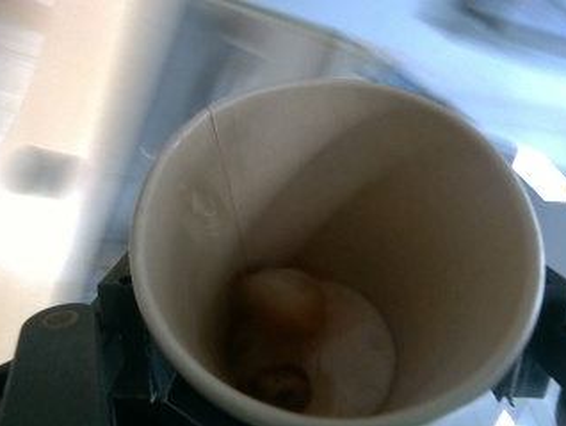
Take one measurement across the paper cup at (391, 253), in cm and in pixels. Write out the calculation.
True size ≈ 7.3 cm
Opposite edges: (130, 253), (541, 253)
Apparent size = 541 − 130 = 411 px
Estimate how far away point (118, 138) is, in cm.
45.5
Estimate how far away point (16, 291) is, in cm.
40.6
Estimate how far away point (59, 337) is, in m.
0.061
